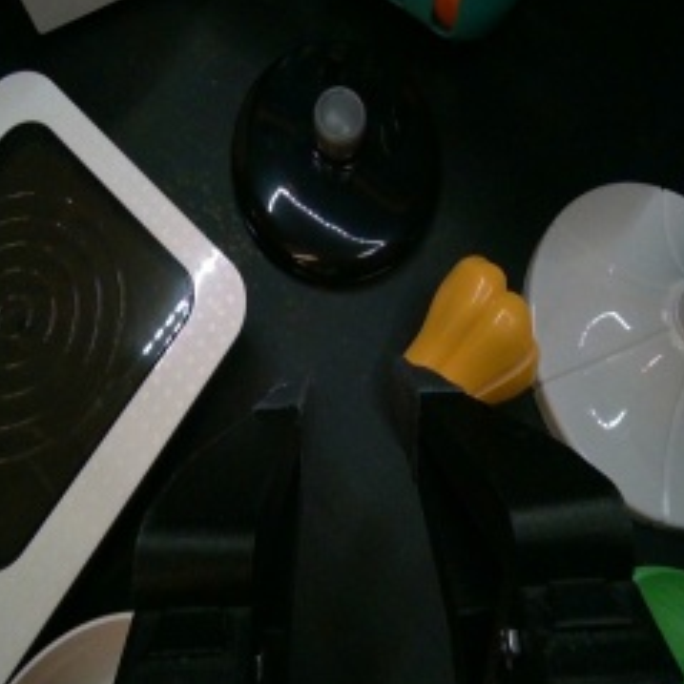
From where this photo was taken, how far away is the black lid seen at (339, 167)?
224 millimeters

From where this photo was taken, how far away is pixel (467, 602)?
103 millimeters

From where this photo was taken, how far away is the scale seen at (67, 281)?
185 millimeters

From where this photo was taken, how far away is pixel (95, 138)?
203 millimeters

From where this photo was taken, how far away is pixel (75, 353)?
178 millimeters

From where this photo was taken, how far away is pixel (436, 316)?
196 millimeters

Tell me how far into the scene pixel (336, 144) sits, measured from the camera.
216 millimeters

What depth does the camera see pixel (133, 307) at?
184 millimeters

